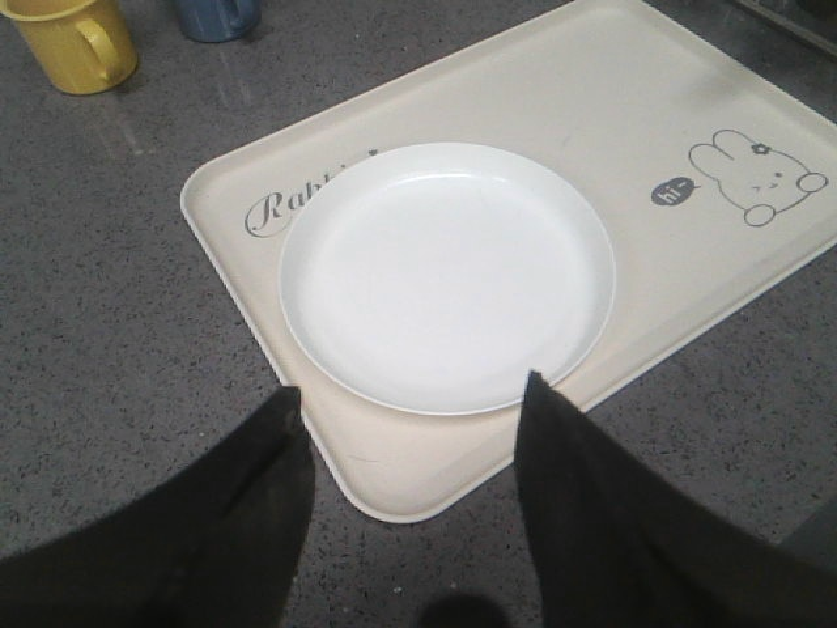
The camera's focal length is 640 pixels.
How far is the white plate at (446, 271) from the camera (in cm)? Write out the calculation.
Real span ≈ 18.2 cm
Edge pixels: (279, 278), (614, 278)
Span in the image = 614 − 279 = 335 px
Depth = focal length × real span ÷ span in the image = 640 × 18.2 ÷ 335 = 34.8 cm
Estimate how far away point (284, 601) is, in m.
0.103
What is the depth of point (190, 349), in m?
0.350
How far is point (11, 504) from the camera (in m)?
0.306
